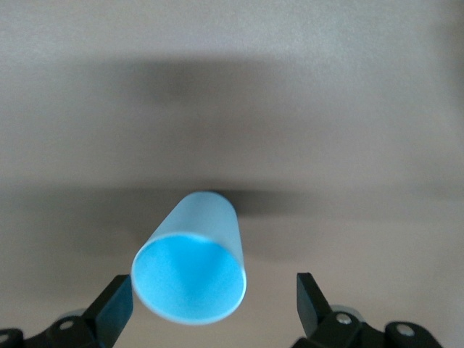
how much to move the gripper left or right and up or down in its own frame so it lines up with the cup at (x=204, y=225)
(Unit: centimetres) Left: 0.9 centimetres, up: 2.3 centimetres.
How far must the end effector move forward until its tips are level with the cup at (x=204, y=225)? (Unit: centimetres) 2.6 centimetres.
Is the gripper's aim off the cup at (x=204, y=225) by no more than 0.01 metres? No.
